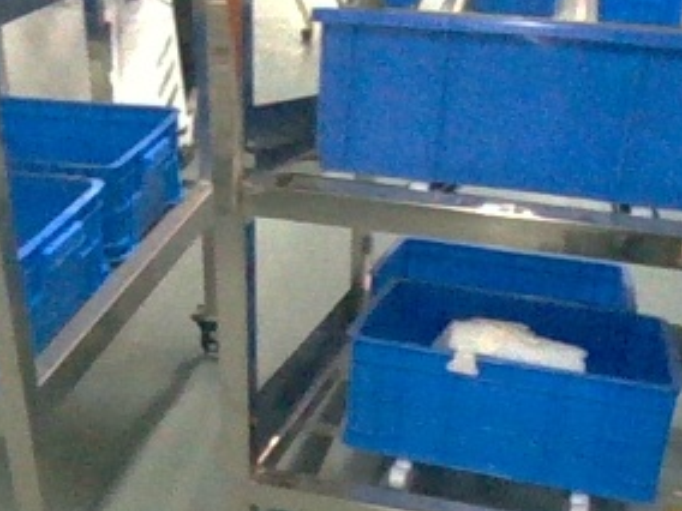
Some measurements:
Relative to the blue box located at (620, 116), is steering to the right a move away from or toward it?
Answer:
toward
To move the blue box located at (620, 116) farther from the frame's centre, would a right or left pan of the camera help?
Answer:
left
